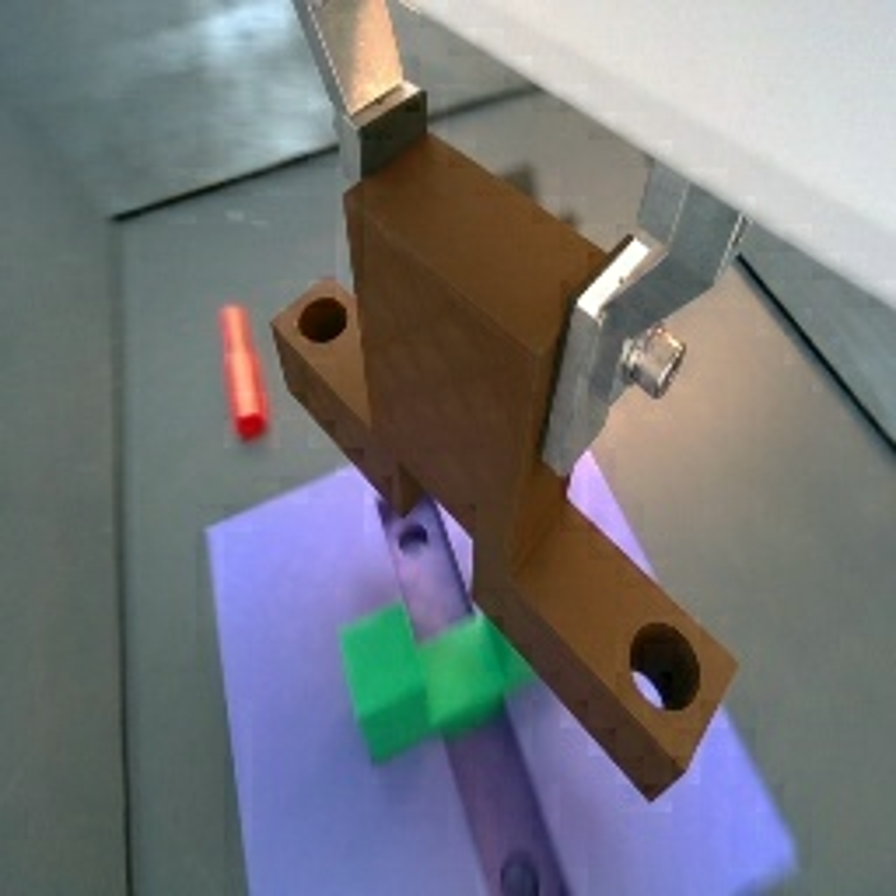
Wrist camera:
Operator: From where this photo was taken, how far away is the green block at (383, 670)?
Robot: 9.0 inches.
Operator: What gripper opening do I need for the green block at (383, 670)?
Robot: 1.1 inches.
